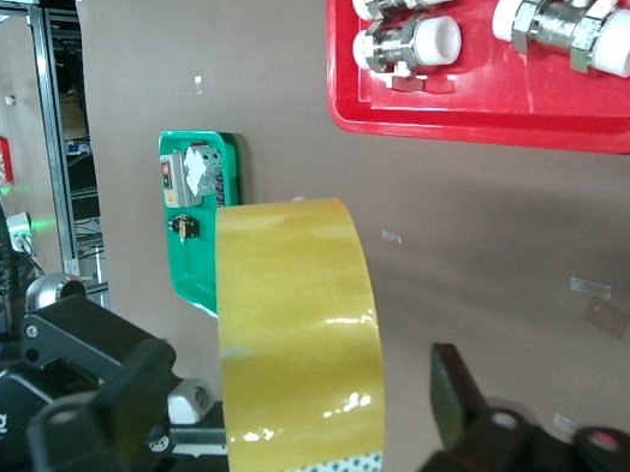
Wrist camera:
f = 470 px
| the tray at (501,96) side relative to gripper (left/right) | right |
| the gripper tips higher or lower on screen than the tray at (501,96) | lower |
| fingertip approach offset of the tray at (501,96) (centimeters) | 24.8 |
